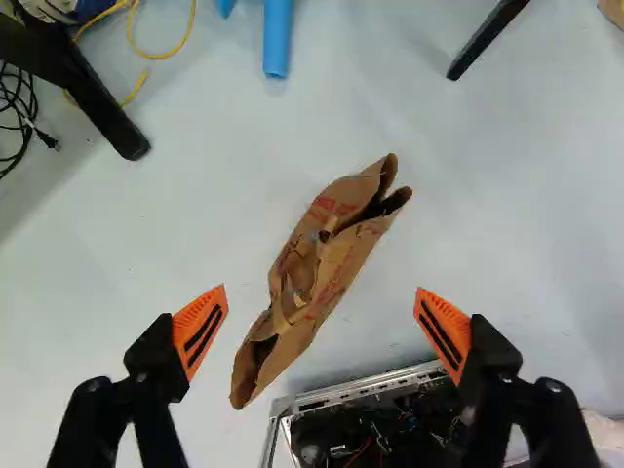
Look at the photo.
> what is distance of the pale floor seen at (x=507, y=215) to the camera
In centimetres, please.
That's 62.5 cm.
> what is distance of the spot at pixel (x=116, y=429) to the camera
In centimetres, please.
That's 10.3 cm.
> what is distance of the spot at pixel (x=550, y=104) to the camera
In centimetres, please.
That's 59.4 cm.
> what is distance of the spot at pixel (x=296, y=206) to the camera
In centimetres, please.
That's 61.4 cm.
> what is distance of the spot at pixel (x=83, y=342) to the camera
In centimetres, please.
That's 65.2 cm.
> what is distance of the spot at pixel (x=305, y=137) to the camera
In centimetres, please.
That's 59.3 cm.
